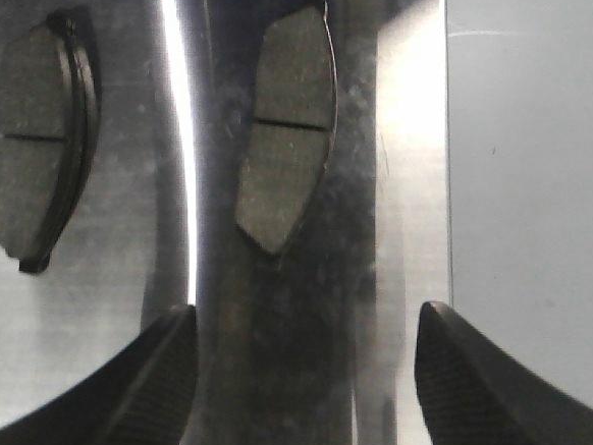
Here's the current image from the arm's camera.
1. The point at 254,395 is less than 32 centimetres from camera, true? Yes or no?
yes
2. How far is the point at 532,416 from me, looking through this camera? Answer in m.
Looks like 0.065 metres.
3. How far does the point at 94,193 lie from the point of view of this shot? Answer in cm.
Depth: 22.8 centimetres.
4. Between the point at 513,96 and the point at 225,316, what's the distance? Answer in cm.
Somewhere around 81.8 centimetres.
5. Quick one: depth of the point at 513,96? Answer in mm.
Looks like 877 millimetres.
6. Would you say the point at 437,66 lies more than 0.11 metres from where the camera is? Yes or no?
yes
